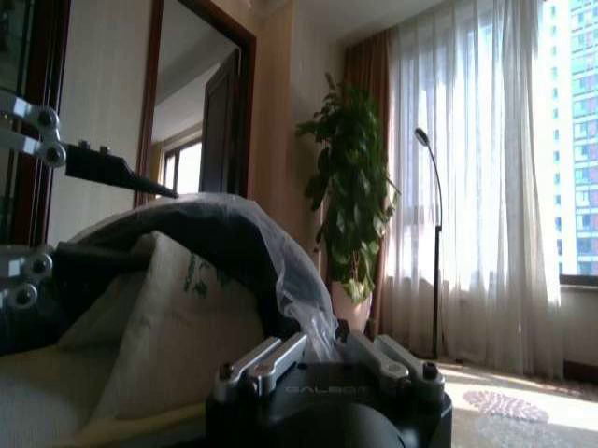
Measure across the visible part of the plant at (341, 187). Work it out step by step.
Actual span ≈ 65.1 cm
Opposite edges: (306, 196), (388, 177)
Span in the image = √((388 − 306)² + (196 − 177)²) = 84 px
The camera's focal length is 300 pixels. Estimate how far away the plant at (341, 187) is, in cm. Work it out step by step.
Distance = focal length × actual span / span in the image = 300 × 65.1 / 84 = 232.5 cm
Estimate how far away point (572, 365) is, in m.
2.01
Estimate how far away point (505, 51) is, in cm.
239.5
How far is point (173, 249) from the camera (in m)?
0.21
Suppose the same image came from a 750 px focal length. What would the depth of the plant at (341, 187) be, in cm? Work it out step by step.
Distance = focal length × actual span / span in the image = 750 × 65.1 / 84 = 581.2 cm
